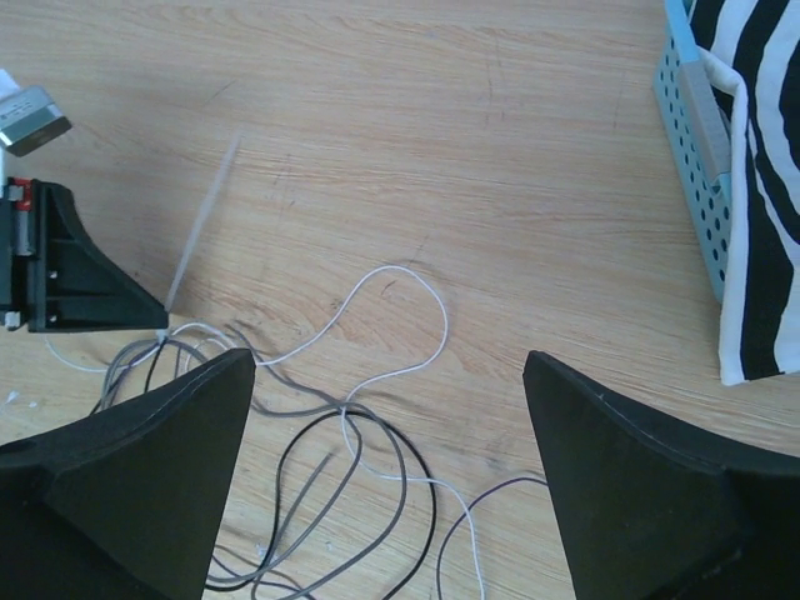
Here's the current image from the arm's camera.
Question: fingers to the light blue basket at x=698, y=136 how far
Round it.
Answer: roughly 26 cm

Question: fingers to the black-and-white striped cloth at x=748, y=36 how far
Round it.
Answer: roughly 35 cm

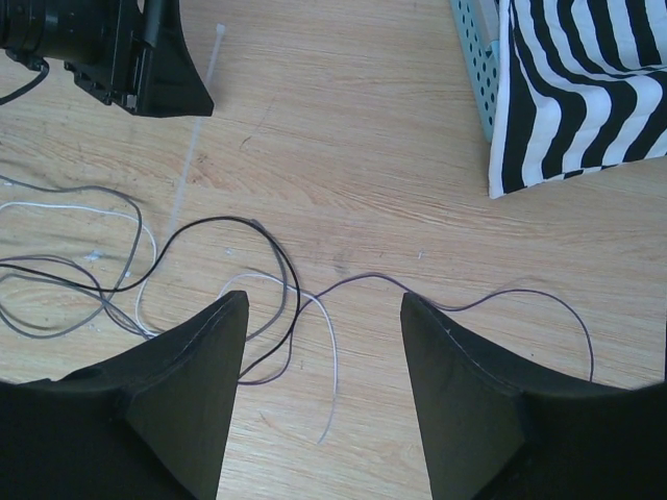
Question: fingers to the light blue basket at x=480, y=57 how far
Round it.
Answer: roughly 31 cm

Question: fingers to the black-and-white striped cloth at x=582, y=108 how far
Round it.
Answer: roughly 28 cm

